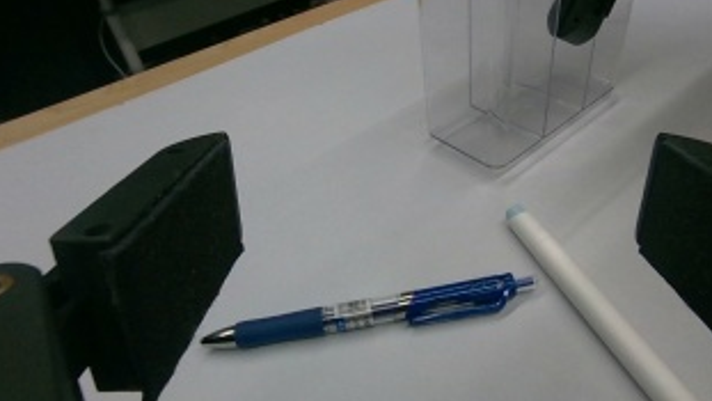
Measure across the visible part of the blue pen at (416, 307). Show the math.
Actual span ≈ 14.8 cm
Edge pixels: (207, 345), (532, 287)
Apparent span = √((532 - 207)² + (345 - 287)²) = 330 px
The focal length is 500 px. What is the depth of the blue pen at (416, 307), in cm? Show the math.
Distance from the camera = focal length · actual span / apparent span = 500 · 14.8 / 330 = 22.4 cm
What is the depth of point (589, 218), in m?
0.260
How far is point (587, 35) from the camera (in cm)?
27.8
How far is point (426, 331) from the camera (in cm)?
21.8
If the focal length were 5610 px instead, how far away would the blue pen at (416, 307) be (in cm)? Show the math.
Distance from the camera = focal length · actual span / apparent span = 5610 · 14.8 / 330 = 251.6 cm
